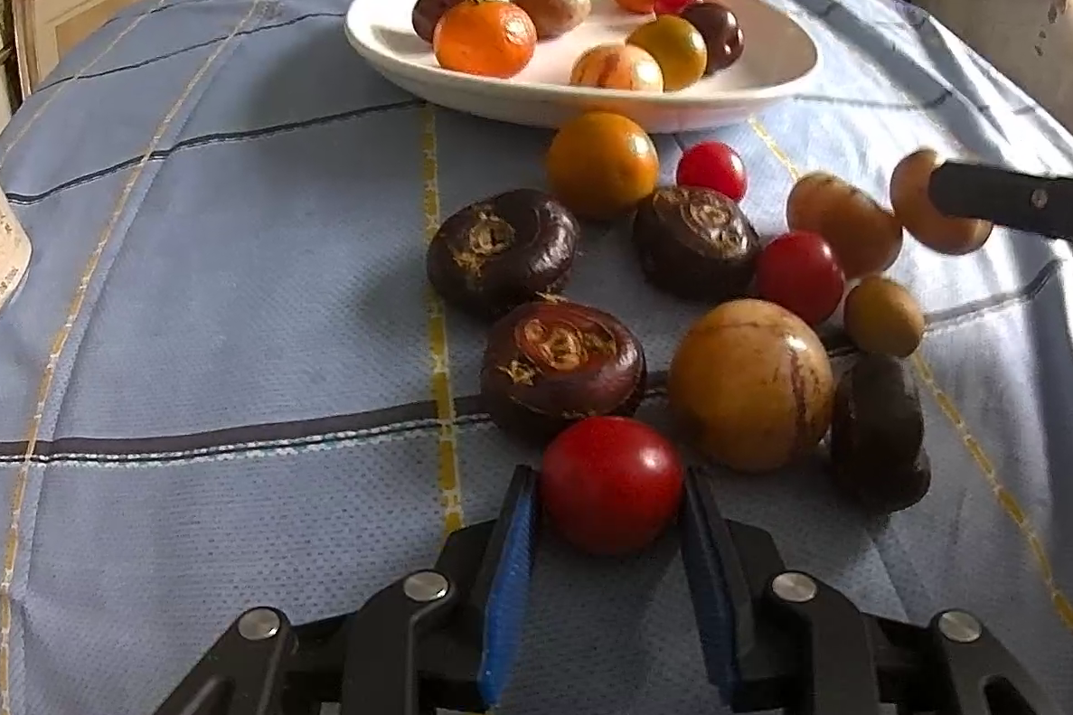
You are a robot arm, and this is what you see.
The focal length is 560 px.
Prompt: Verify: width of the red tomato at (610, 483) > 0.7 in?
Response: yes

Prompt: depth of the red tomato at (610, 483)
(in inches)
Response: Roughly 4.3 in.

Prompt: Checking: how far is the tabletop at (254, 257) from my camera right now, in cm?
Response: It's about 17.0 cm away.

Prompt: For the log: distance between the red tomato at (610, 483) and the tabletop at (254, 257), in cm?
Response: Close to 15.4 cm.

